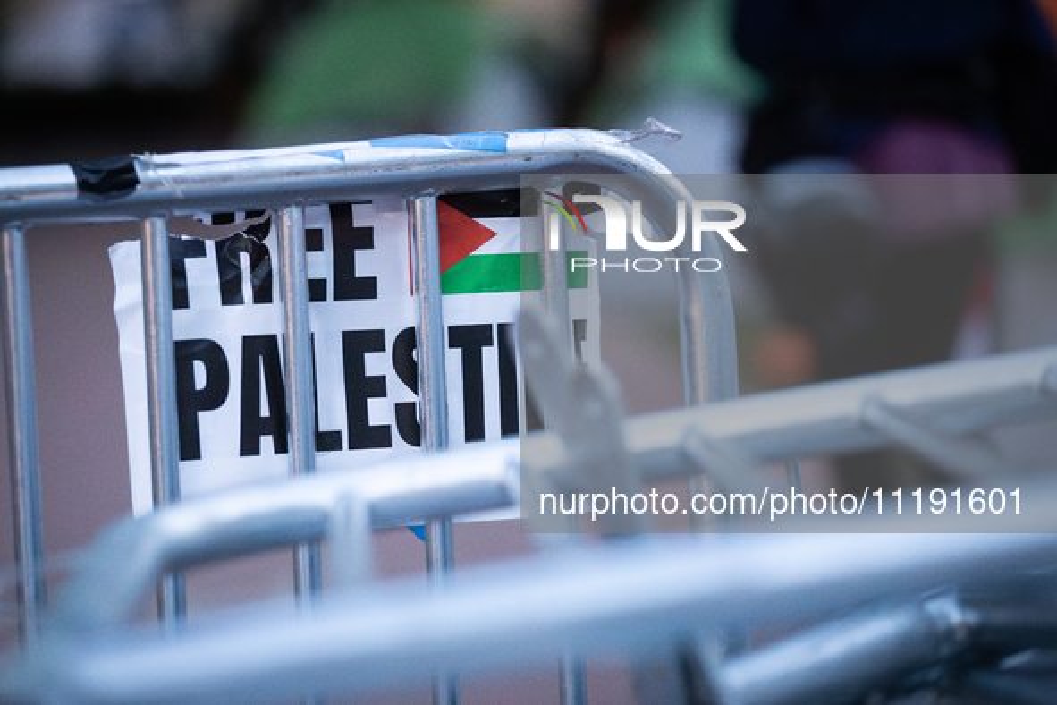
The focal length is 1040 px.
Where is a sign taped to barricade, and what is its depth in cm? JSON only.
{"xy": [340, 337], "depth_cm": 91.2}
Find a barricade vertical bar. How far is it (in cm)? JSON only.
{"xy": [161, 392], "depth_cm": 84.0}
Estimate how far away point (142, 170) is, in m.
0.821
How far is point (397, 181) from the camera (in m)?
0.852
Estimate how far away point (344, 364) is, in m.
0.915
